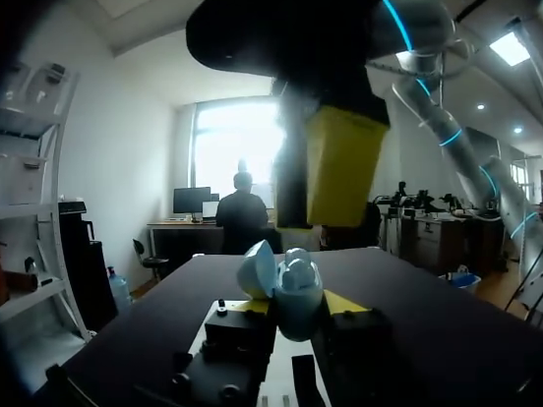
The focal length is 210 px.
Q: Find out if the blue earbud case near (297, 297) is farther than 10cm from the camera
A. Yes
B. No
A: B
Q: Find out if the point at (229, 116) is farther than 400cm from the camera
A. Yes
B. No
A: B
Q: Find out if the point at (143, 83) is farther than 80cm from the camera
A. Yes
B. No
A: A
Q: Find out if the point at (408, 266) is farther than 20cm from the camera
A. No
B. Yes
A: B
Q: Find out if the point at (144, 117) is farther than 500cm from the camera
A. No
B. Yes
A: A
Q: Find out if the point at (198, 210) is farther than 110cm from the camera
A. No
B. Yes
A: B
